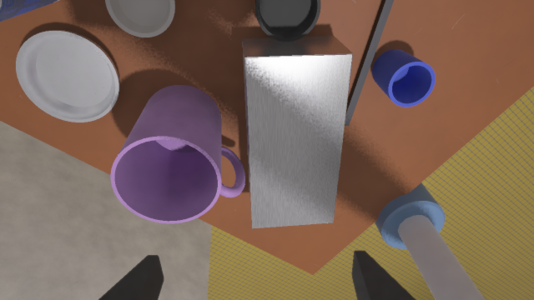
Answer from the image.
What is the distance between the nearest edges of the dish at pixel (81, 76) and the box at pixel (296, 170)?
Roughly 4.8 in.
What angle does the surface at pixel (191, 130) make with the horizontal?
Roughly 89°.
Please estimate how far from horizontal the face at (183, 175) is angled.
Roughly 89°.
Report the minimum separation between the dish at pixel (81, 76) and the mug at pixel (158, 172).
Roughly 1.0 in.
